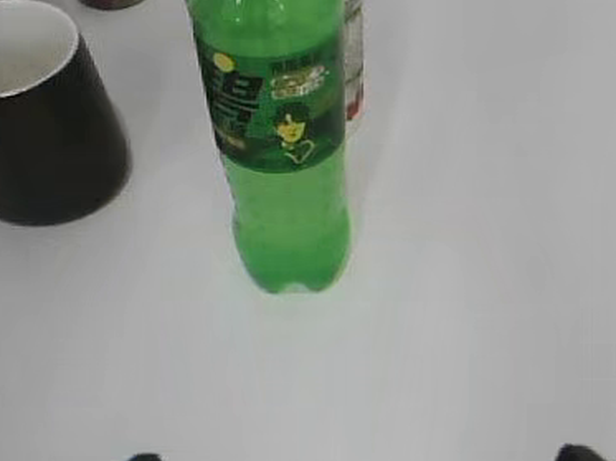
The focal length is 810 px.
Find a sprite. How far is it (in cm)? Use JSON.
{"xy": [266, 33], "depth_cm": 26.8}
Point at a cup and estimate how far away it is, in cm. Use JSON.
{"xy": [10, 80], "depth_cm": 37.9}
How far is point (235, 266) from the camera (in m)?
0.39
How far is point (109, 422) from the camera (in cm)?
34.0
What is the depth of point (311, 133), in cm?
30.2
